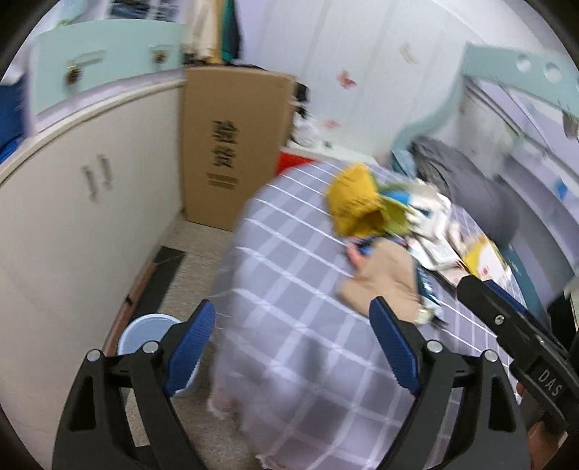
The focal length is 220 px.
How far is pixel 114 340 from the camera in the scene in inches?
23.96

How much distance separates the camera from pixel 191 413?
53.8cm

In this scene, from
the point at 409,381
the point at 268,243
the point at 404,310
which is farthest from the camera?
the point at 268,243

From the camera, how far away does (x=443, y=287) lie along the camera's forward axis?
0.23m

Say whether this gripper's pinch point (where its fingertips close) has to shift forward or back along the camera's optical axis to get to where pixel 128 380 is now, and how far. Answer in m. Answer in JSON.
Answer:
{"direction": "back", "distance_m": 0.078}

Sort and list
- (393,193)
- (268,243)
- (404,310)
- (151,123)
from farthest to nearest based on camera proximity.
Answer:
1. (151,123)
2. (393,193)
3. (268,243)
4. (404,310)

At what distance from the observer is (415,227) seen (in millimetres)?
261

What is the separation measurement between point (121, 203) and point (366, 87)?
4.954ft

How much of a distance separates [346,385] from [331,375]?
0.048 feet

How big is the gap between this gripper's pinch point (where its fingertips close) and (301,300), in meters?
0.05

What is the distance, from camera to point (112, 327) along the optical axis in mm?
608

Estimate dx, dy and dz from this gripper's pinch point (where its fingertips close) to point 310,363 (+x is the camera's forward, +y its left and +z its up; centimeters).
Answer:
(1.3, -1.4, -5.4)

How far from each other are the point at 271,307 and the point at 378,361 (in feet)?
0.33

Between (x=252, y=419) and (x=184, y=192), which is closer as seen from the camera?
(x=252, y=419)

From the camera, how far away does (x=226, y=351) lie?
16.2cm

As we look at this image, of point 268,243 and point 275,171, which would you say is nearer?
point 268,243

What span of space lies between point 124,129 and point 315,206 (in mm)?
656

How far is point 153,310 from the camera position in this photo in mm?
774

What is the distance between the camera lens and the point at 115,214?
566 mm

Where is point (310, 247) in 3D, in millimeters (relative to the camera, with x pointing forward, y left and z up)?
(228, -20, -6)

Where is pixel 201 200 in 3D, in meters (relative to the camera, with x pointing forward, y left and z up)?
(1.062, 0.456, 0.210)

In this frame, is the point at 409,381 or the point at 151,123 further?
the point at 151,123

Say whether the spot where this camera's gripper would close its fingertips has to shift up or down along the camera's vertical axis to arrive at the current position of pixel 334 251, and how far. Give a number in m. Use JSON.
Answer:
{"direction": "up", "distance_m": 0.024}

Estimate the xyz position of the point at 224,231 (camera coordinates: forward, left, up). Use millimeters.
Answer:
(1178, 360, 52)

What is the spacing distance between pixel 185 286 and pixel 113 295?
13.36 inches

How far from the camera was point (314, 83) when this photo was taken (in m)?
1.18

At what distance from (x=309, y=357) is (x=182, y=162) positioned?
103.9cm
